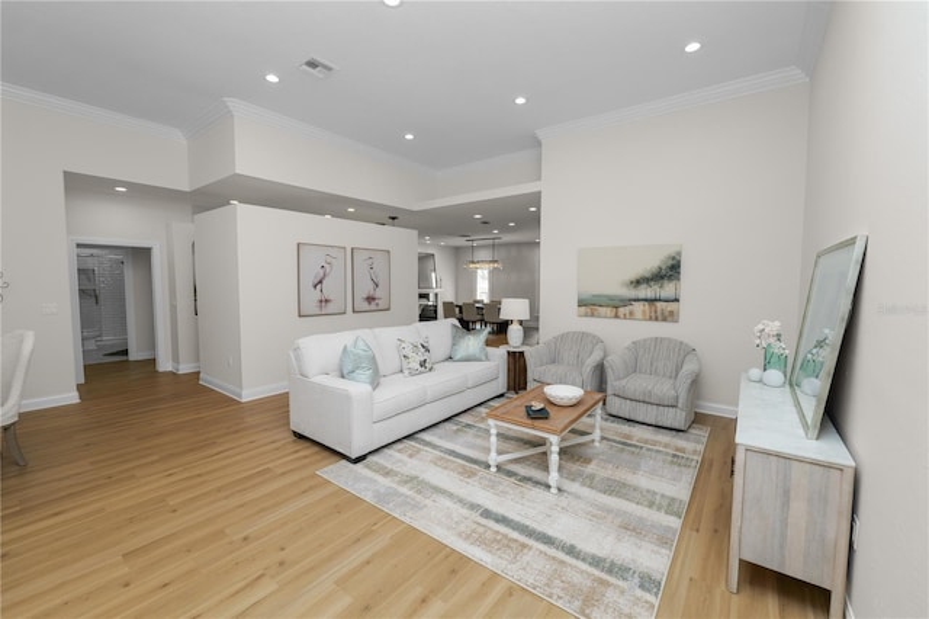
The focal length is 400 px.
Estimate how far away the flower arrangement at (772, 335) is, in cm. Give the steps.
Edge pixels: (754, 335), (783, 335)
Actual size ≈ 21.0 cm
Size in pixels = 783 − 754 = 29 px
Distance from the camera = focal length × actual size ÷ size in pixels = 400 × 21.0 ÷ 29 = 289.7 cm
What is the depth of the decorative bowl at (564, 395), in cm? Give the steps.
Edge pixels: (543, 390), (584, 393)
Actual size ≈ 32.7 cm
Size in pixels = √((584 − 543)² + (393 − 390)²) = 41 px
Distance from the camera = focal length × actual size ÷ size in pixels = 400 × 32.7 ÷ 41 = 319.0 cm
